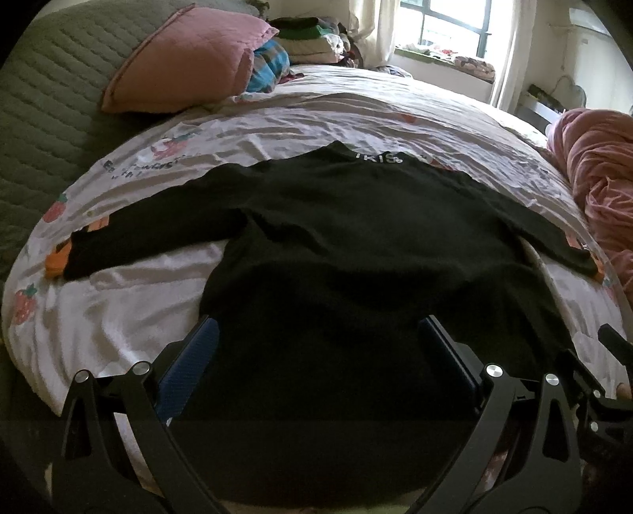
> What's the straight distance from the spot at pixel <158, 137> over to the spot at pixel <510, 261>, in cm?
73.6
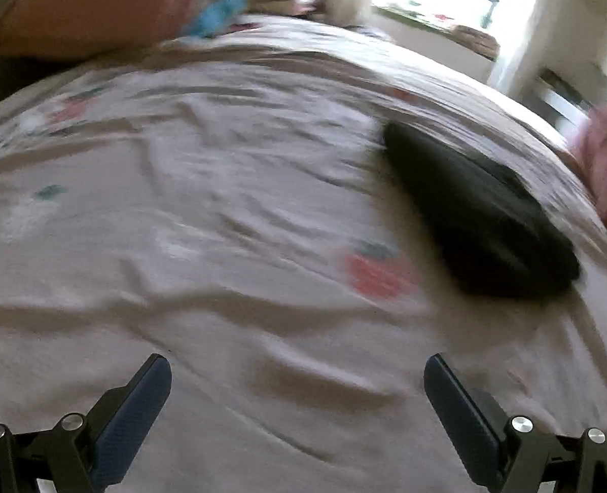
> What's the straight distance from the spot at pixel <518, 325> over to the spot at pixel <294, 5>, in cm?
180.6
